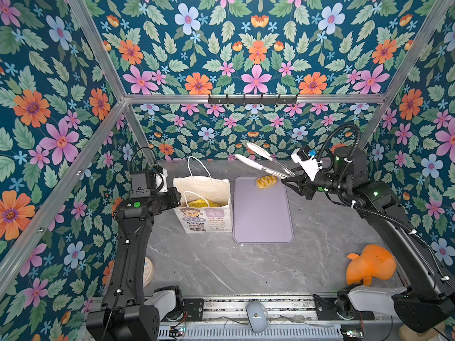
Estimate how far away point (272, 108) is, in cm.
101.2
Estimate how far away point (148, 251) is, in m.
0.907
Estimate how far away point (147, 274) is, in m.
0.812
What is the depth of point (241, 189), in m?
1.099
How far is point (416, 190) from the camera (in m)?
0.818
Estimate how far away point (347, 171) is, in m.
0.498
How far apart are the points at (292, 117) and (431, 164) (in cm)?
58.5
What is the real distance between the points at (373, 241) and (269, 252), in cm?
47.2
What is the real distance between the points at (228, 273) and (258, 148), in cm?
52.1
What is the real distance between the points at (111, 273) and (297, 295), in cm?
67.1
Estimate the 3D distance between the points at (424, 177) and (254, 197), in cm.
69.0
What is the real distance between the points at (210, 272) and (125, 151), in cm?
70.1
